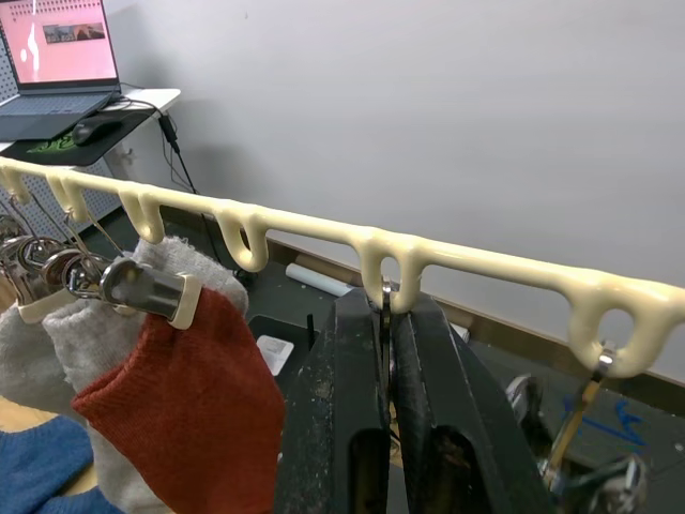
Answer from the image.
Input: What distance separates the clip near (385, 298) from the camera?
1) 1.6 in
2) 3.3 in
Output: 2
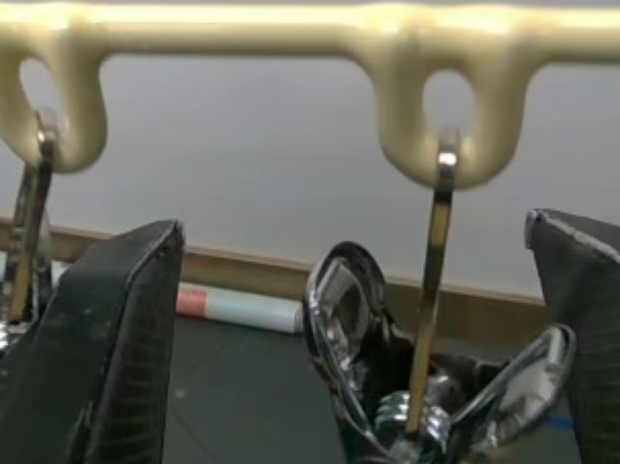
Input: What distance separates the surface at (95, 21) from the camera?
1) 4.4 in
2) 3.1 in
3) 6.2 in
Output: 1
